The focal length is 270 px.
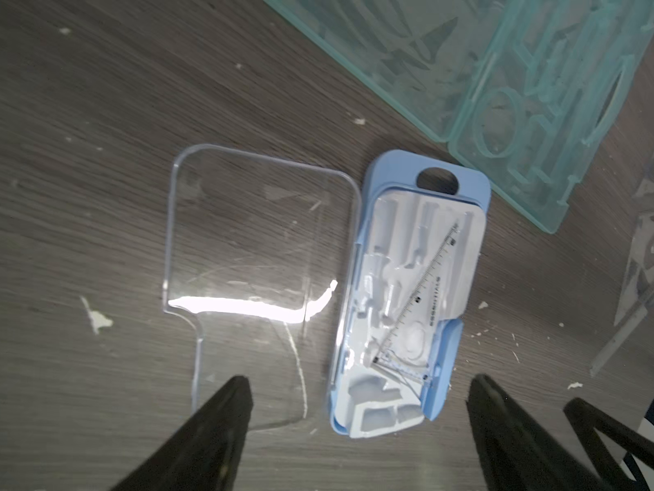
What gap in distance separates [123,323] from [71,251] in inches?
1.64

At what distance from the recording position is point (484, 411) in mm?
76

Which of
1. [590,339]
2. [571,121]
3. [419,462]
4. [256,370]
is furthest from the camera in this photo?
[590,339]

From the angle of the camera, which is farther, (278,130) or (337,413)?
(337,413)

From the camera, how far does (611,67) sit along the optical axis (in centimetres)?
22.8

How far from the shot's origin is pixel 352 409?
198 mm

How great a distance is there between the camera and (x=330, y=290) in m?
0.192

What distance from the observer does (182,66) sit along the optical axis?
13.8 centimetres

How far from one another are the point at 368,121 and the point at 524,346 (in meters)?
0.279

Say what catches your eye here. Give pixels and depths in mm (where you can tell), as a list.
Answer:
- blue case (456, 340): 215 mm
- clear triangular ruler (419, 292)

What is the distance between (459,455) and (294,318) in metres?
0.249

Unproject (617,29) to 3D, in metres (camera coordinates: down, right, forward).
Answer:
(-0.183, 0.263, 0.219)

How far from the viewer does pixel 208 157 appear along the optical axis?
151 millimetres

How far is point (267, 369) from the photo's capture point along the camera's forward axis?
7.53 inches

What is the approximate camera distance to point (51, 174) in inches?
5.32

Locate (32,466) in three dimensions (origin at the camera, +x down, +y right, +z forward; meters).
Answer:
(0.108, -0.153, 0.162)

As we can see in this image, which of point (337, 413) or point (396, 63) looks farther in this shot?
point (337, 413)

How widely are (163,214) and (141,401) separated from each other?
104 mm
